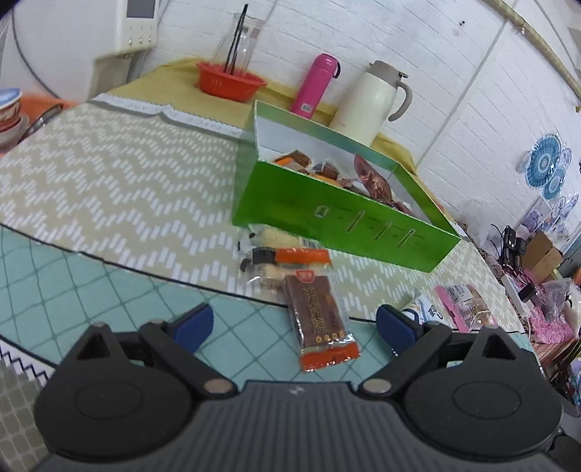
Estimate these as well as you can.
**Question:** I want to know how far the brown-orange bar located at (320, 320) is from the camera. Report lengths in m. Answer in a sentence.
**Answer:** It's about 0.188 m away.

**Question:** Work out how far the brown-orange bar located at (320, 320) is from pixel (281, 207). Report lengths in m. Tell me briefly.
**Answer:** Roughly 0.101 m in a straight line.

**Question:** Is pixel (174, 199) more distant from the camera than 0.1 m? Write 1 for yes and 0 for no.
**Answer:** 1

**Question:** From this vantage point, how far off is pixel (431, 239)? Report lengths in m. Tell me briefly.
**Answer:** Depth: 0.294 m.

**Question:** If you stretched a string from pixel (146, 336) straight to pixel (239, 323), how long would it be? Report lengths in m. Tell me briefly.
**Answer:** About 0.098 m apart.

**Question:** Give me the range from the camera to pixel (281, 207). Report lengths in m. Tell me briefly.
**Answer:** Close to 0.234 m.

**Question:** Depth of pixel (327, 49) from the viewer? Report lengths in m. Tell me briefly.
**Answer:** Estimated at 0.607 m.

